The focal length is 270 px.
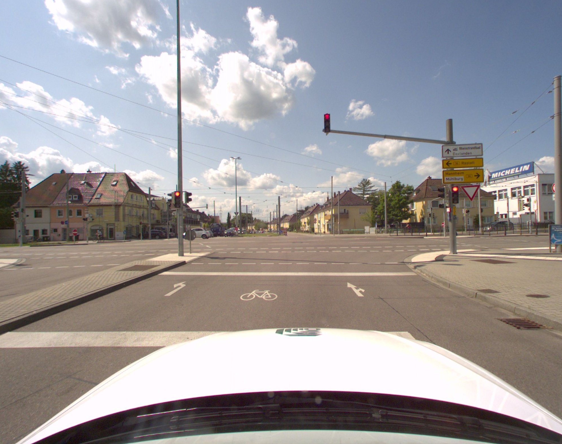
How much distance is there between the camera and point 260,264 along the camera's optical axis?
10.6 m

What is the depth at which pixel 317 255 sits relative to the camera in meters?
13.4

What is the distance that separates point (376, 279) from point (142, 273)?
6808 millimetres

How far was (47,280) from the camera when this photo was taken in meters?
8.48

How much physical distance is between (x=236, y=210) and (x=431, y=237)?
3440 centimetres

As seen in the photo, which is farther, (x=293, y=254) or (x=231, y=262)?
(x=293, y=254)

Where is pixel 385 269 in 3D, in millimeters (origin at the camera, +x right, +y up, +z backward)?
(3587, -1613, -9203)

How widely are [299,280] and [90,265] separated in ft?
30.4

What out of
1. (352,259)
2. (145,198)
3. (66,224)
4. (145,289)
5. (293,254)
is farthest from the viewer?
(145,198)

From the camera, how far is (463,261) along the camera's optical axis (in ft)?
32.3

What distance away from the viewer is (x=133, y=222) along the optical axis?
53.9 metres

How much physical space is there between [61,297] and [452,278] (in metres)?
8.93

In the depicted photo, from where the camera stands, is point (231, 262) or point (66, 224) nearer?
point (231, 262)

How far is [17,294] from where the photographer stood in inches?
258

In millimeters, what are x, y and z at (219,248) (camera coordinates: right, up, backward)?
(-3927, -1700, -18044)

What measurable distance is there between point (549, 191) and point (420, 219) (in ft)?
80.7

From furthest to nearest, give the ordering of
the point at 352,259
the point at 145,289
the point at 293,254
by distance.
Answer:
the point at 293,254 > the point at 352,259 > the point at 145,289

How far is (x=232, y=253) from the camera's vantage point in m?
14.9

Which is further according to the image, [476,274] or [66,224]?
[66,224]

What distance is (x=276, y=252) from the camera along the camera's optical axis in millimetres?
14604

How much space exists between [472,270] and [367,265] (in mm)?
3358

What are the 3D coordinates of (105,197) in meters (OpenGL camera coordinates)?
(-31.47, 4.37, -51.20)

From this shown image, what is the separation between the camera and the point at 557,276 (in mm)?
6592
